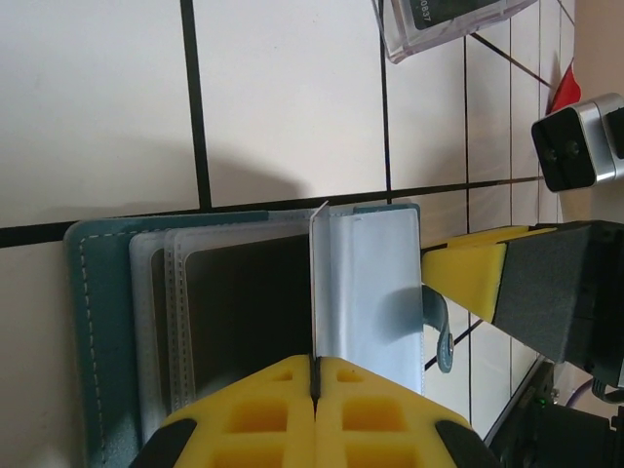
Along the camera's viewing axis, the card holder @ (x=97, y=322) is 3.4 inches out.
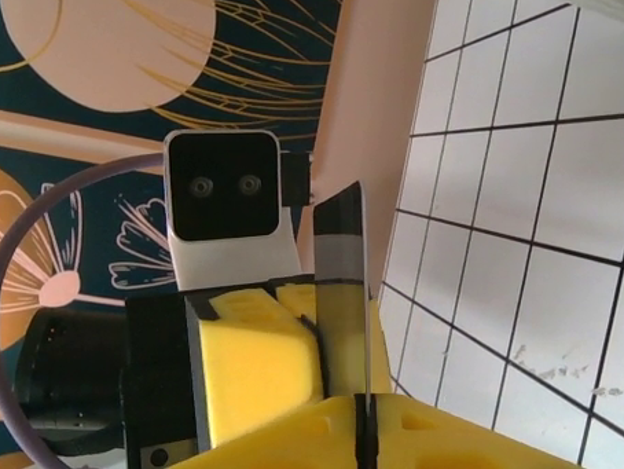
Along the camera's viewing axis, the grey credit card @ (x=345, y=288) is 3.9 inches out.
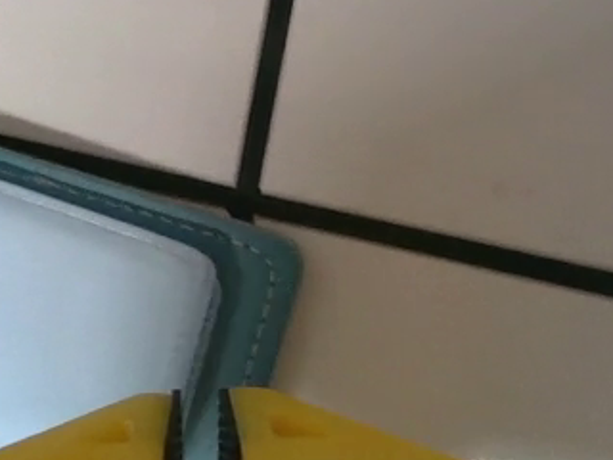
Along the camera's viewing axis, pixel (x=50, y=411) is 4.9 inches out.
